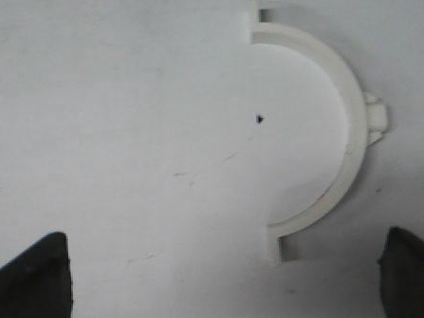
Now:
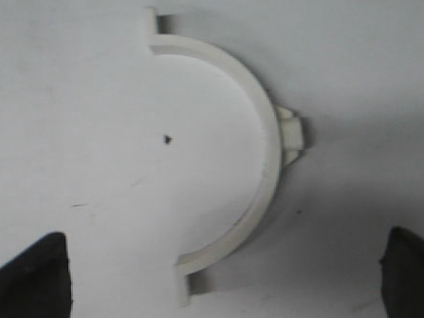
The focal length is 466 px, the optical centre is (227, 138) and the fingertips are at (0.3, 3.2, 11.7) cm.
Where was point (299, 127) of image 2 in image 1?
[384, 110]
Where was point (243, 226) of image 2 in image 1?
[326, 200]
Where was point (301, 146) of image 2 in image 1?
[384, 127]
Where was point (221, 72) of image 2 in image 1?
[311, 61]
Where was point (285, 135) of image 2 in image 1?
[371, 116]
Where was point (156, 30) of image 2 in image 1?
[259, 19]
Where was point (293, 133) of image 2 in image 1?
[378, 115]
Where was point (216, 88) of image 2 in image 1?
[306, 75]
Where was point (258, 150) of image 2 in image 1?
[341, 132]
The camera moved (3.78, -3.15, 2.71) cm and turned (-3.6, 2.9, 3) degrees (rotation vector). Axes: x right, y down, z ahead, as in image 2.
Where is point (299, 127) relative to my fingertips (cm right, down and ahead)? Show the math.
Match in image 1: (384, 110)
Lens distortion: small
With the camera's turn undone = (384, 110) rotated by (3.6, -2.9, -3) degrees = (357, 74)
Disparity in x = 357 - 299 = 58 px
Pixels from centre = 357 - 227 = 130 px
Depth = (focal length * move right - pixels from centre * move ahead) / disparity = (466 * 3.78 - 130 * 2.71) / 58 = (1761.48 - 352.3) / 58 = 1409.18 / 58 = 24.3 cm
Right of the camera = (x - centre x) * depth / focal length = (299 - 227) * 24.3 / 466 = 3.8 cm
Down from the camera = (y - centre y) * depth / focal length = (127 - 138) * 24.3 / 466 = -0.6 cm
Offset = (right, down, depth) - fingertips = (3.8, -0.6, 24.3) - (0.3, 3.2, 11.7) = (3.5, -3.8, 12.6) cm
Would closing now pinch that exact spot? no
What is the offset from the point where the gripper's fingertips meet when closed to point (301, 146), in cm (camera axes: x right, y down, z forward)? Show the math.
Match in image 1: (384, 127)
Lens distortion: small
With the camera's turn undone = (384, 127) rotated by (3.6, -2.9, -3) degrees = (357, 91)
Disparity in x = 357 - 301 = 56 px
Pixels from centre = 357 - 227 = 130 px
Depth = (focal length * move right - pixels from centre * move ahead) / disparity = (466 * 3.78 - 130 * 2.71) / 56 = (1761.48 - 352.3) / 56 = 1409.18 / 56 = 25.2 cm
Right of the camera = (x - centre x) * depth / focal length = (301 - 227) * 25.2 / 466 = 4.0 cm
Down from the camera = (y - centre y) * depth / focal length = (146 - 138) * 25.2 / 466 = 0.4 cm
Offset = (right, down, depth) - fingertips = (4.0, 0.4, 25.2) - (0.3, 3.2, 11.7) = (3.7, -2.8, 13.5) cm
Would closing now pinch that exact spot? no
